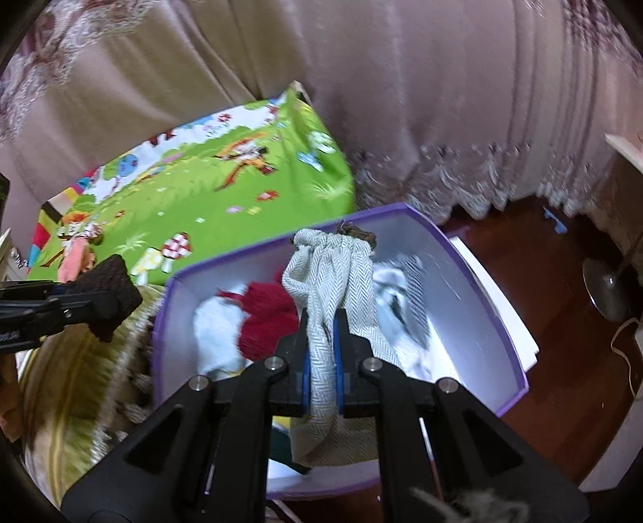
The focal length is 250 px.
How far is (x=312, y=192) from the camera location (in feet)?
1.080

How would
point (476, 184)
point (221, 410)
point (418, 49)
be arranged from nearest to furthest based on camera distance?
point (221, 410), point (418, 49), point (476, 184)

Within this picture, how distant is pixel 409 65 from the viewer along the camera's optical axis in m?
0.532

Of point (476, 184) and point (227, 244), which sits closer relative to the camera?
point (227, 244)

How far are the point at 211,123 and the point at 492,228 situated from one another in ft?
4.207

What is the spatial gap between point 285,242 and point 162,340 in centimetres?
17.6

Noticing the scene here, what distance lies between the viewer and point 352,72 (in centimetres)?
54.7

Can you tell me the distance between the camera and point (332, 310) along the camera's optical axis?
0.375ft

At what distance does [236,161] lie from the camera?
462 millimetres

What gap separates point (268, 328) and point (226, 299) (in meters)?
0.104

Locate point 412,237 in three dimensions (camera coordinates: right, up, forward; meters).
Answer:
(0.109, 0.016, 0.293)

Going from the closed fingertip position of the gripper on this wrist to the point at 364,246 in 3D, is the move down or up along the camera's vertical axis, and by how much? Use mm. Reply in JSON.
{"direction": "up", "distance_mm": 39}

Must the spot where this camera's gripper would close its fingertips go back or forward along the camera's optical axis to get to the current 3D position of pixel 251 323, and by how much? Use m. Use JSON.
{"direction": "forward", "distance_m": 0.075}

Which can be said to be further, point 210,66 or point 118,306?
point 210,66

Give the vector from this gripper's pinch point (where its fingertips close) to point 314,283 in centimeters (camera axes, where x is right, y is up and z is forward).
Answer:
(-0.7, 1.9, 0.1)

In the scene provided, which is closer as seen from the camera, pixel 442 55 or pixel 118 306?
pixel 118 306

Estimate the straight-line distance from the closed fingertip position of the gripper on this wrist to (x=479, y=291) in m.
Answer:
0.154

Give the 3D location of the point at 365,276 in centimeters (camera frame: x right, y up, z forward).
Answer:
(2.1, -1.4, 13.0)

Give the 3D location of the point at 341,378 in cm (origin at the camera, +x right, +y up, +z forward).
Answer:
(0.6, -4.3, 7.5)

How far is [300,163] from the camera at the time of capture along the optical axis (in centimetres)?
38.6

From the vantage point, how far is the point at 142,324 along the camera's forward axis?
0.653 feet

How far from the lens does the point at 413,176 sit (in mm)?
856

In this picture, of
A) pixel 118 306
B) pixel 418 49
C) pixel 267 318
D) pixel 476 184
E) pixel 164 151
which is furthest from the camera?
pixel 476 184

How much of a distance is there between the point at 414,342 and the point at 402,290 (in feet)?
0.213

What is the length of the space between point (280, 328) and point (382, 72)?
27.07 inches

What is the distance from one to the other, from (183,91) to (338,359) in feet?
2.686

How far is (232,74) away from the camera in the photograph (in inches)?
22.13
